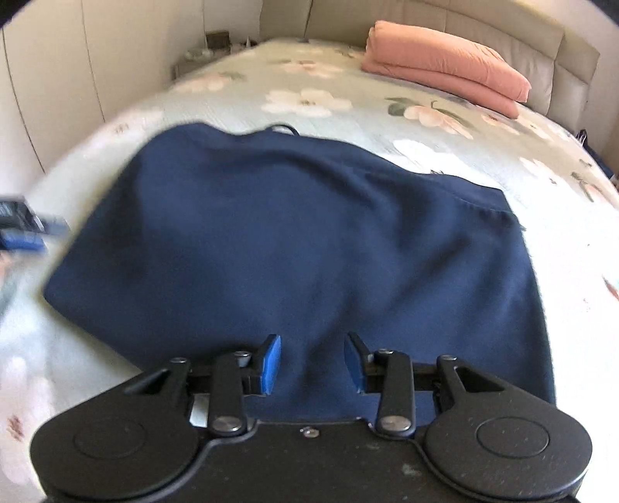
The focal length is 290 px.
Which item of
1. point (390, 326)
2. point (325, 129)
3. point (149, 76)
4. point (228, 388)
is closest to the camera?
point (228, 388)

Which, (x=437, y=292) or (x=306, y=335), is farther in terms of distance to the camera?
(x=437, y=292)

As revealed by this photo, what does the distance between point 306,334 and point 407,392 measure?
0.109m

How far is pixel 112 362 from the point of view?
181 millimetres

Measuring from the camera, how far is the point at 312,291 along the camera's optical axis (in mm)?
201

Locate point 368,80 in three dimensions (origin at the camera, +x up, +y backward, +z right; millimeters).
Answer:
(571, -713, 158)

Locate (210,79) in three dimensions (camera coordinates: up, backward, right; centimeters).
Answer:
(53.9, -63.8, -29.5)

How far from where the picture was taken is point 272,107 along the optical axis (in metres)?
0.507

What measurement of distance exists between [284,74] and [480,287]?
2.532 ft

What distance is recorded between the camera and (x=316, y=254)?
0.719 ft

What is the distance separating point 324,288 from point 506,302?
16.6cm

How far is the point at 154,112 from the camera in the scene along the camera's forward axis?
0.491m

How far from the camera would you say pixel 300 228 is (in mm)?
227

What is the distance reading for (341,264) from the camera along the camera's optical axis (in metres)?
0.217

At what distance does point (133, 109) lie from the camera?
513 mm

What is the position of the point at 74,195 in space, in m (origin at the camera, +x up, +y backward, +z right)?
(0.116, -0.314, -0.373)

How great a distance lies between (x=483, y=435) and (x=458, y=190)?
295 millimetres

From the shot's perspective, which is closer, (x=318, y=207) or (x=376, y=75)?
(x=318, y=207)

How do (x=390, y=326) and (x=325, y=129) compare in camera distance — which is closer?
(x=390, y=326)

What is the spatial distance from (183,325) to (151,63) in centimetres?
167.7

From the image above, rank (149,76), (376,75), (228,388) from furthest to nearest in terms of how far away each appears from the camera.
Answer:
(149,76), (376,75), (228,388)

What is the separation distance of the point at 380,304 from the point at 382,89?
2.302ft

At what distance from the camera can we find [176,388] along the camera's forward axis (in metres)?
0.069
